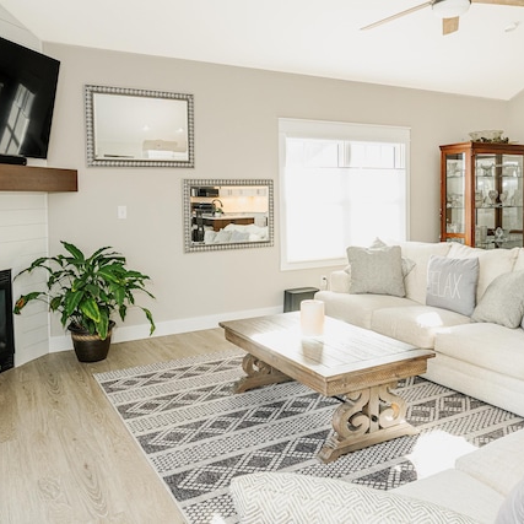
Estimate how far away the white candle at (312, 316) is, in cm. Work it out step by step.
Edges: (312, 299), (312, 337)
Actual size: about 21.4 cm
Apparent size = 337 - 299 = 38 px
Focal length: about 550 px
Depth = focal length * actual size / apparent size = 550 * 21.4 / 38 = 309.7 cm
